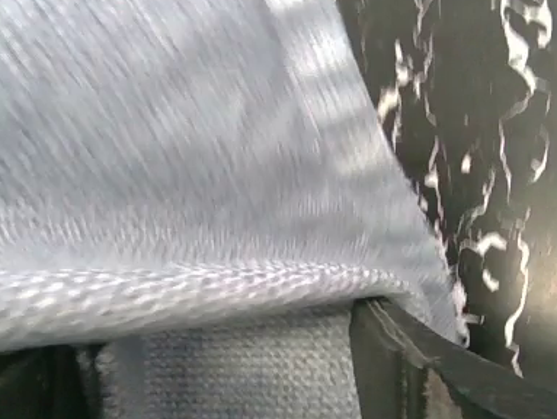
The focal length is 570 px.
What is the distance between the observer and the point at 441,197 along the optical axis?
1.103 ft

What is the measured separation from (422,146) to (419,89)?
3.6 cm

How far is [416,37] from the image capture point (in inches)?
14.22

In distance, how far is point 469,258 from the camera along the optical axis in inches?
12.68

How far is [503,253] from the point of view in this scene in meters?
0.313

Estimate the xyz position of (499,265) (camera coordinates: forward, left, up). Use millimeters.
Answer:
(314, -121, -31)

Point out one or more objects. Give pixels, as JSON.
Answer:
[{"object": "pillowcase", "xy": [92, 105]}]

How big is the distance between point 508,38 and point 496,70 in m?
0.019

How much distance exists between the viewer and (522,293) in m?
0.305

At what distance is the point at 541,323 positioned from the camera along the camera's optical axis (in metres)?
0.298

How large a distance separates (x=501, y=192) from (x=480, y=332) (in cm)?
7.8

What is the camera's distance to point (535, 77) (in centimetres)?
32.2

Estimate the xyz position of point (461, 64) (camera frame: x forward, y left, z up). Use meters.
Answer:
(0.344, -0.108, 0.085)

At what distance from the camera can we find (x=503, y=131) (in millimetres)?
325
